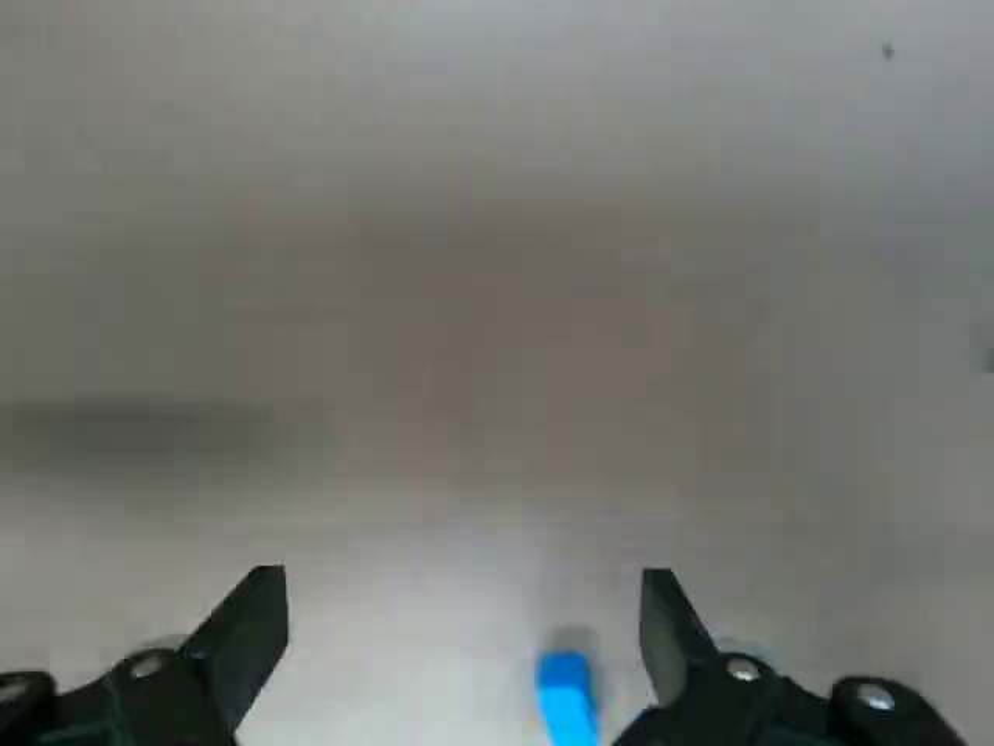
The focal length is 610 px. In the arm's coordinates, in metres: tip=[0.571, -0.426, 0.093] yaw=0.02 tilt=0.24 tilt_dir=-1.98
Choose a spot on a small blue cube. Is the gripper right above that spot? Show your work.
Small blue cube: pixel (564, 683)
Where the gripper would land: (506, 428)
Error right in the image ≈ 0.027 m
Error up in the image ≈ -0.116 m
Image right, in the arm's axes = (cos(yaw), sin(yaw)) = (cos(0.02), sin(0.02)) = (1.000, 0.020)
Image up, in the arm's axes = (-sin(yaw), cos(yaw)) = (-0.020, 1.000)
Move = error right × image right + error up × image up = 0.027 × (1.000, 0.020) + (-0.116) × (-0.020, 1.000) = (0.029, -0.115) m
New position = tip + move = (0.571, -0.426) + (0.029, -0.115) = (0.600, -0.541) m
Length of the move = √(0.029² + (-0.115)²) = 0.119 m
Lined up (within 0.02 m)? 0.119 ≥ 0.02, so no
